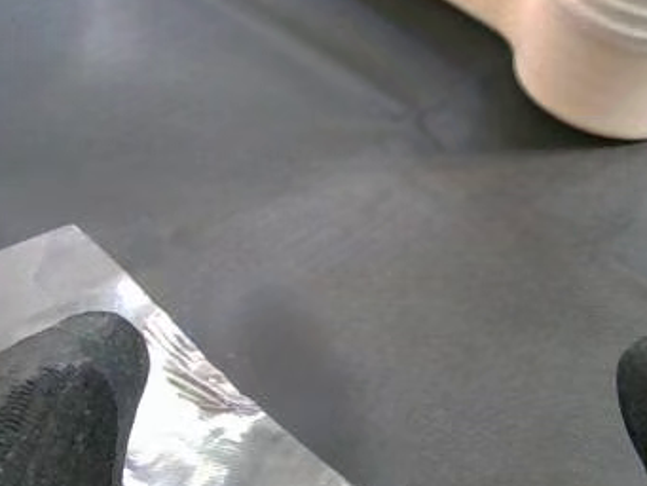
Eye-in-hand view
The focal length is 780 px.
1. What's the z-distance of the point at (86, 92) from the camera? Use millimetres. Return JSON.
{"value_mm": 212}
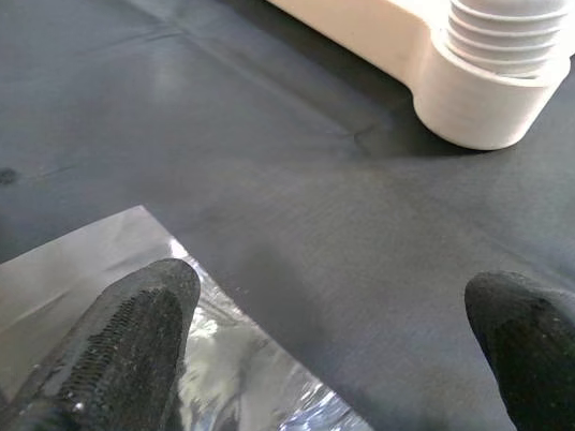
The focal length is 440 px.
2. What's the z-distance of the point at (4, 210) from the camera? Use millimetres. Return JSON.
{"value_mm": 160}
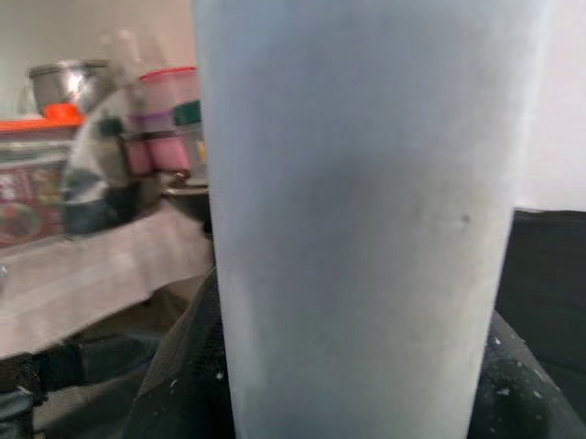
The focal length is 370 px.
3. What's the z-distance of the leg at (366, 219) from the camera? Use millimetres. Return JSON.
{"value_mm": 54}
